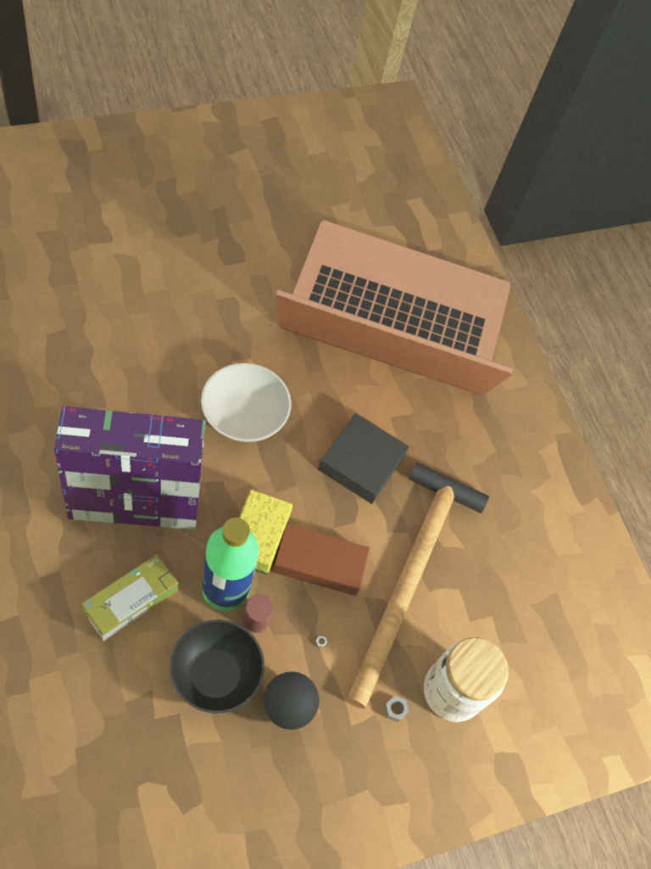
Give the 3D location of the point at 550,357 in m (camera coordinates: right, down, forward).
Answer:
(0.541, -0.185, 2.374)

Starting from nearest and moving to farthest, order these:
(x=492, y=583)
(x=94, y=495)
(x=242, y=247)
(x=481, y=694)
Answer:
1. (x=481, y=694)
2. (x=94, y=495)
3. (x=492, y=583)
4. (x=242, y=247)

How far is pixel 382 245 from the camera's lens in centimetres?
154.4

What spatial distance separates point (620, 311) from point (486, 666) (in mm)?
1555

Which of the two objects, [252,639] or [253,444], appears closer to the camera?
[252,639]

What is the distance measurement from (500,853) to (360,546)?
2.867ft

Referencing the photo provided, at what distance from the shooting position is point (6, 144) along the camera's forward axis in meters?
1.541

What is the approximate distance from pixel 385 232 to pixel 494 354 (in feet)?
0.897

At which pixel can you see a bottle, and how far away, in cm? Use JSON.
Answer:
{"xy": [230, 565], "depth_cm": 111.8}

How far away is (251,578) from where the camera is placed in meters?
1.181

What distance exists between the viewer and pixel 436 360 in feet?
4.326

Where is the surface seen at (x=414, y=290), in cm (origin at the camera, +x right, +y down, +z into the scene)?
(13.6, -22.0, 151.1)

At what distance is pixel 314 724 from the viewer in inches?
46.95

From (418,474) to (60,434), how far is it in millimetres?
491

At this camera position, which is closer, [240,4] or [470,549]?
[470,549]

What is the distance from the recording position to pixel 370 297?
58.71 inches

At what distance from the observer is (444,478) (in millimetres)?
1349

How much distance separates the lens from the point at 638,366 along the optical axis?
7.879ft

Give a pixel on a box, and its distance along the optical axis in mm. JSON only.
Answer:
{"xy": [130, 467], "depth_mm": 1130}
